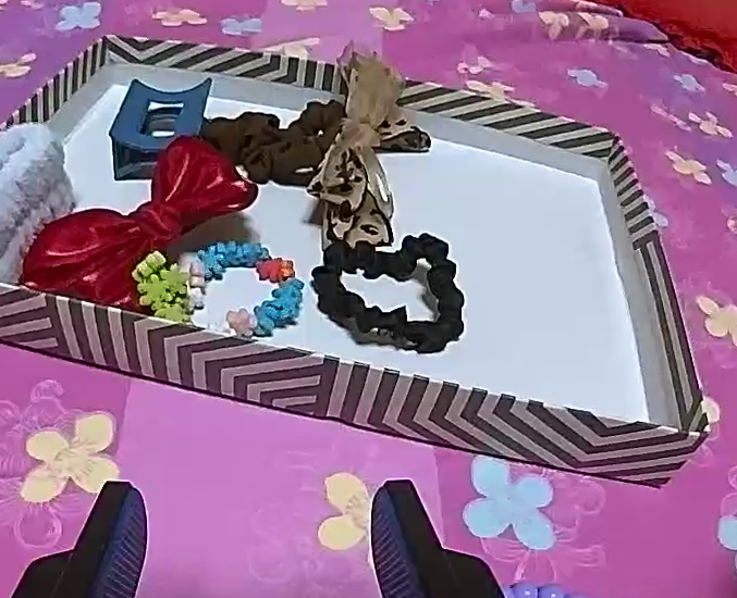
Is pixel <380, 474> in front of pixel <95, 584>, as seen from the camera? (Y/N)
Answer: N
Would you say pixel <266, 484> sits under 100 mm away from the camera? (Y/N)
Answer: N
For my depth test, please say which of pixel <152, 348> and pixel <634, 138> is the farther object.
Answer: pixel <634, 138>
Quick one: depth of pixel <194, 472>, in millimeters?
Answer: 225 mm
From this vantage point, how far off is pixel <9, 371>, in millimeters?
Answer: 238 mm
